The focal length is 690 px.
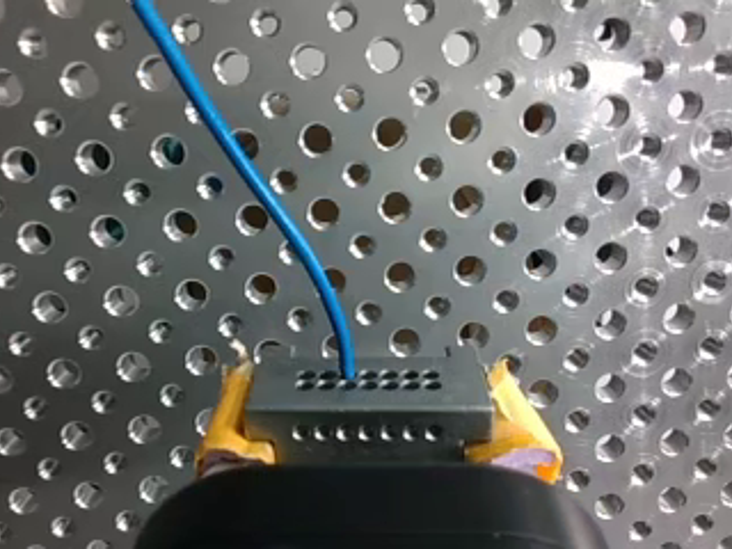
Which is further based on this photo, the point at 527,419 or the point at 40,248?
the point at 40,248

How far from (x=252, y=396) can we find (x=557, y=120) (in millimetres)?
120

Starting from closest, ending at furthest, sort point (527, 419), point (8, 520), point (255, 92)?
1. point (527, 419)
2. point (255, 92)
3. point (8, 520)

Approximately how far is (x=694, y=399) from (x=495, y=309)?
6.9 centimetres

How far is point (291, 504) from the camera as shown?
0.078 metres

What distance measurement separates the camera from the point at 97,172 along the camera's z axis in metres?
0.190

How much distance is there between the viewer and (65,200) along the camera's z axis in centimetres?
19.4

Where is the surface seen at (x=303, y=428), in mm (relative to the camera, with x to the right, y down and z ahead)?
(-11, 26, 114)

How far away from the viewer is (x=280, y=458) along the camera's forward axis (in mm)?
115

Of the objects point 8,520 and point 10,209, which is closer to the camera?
point 10,209

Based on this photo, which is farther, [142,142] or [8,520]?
[8,520]

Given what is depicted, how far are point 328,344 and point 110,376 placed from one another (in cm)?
6.5

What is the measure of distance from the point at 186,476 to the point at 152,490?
0.013m

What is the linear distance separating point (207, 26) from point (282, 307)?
0.078 metres

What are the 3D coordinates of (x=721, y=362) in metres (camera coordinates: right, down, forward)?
(0.107, 0.027, 0.209)

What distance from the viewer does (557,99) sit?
18.9cm

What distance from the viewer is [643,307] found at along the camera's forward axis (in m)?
0.203

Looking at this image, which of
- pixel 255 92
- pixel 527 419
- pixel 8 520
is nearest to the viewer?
pixel 527 419

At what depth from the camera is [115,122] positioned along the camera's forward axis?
0.186 meters

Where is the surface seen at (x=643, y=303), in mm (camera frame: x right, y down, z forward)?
(81, 8, 203)

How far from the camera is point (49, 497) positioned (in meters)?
0.210

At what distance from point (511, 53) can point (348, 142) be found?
0.160 feet

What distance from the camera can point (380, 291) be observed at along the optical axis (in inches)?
7.83
